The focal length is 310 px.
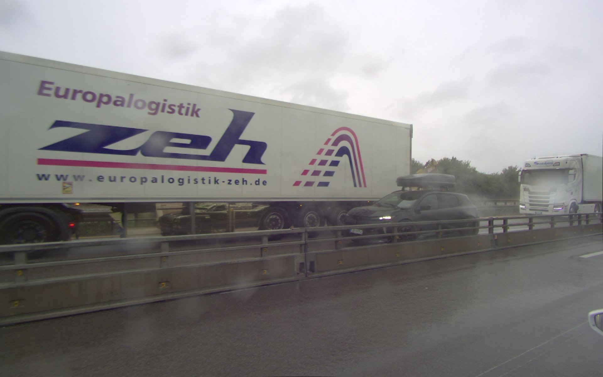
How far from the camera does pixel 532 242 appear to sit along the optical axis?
31.1ft

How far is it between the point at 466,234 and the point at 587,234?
7777 mm

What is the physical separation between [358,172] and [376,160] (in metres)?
1.18

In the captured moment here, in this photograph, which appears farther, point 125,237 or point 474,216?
point 474,216

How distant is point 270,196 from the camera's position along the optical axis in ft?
29.6

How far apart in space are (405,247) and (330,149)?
175 inches

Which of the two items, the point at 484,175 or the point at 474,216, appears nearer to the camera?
the point at 474,216

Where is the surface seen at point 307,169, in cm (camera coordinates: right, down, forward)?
(13, -64, 981)

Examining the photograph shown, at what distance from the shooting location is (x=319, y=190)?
9972 millimetres

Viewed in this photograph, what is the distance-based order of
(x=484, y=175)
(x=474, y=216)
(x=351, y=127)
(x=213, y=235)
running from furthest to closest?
(x=484, y=175) > (x=351, y=127) > (x=474, y=216) > (x=213, y=235)

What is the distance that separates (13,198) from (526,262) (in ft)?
43.3

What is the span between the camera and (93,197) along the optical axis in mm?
6828

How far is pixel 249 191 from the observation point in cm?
874

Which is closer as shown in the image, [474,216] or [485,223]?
[474,216]

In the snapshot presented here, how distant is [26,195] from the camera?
246 inches

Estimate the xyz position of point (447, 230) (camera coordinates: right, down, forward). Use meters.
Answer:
(3.96, 1.06, 8.56)

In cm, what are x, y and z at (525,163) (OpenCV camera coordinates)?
(1484, -173, 2069)

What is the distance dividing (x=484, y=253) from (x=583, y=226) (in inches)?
247

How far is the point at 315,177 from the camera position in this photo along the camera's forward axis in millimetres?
9901

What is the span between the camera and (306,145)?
968 centimetres

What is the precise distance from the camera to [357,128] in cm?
1069

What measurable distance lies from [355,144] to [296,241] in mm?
6008

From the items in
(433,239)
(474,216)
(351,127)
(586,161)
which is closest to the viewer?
(433,239)
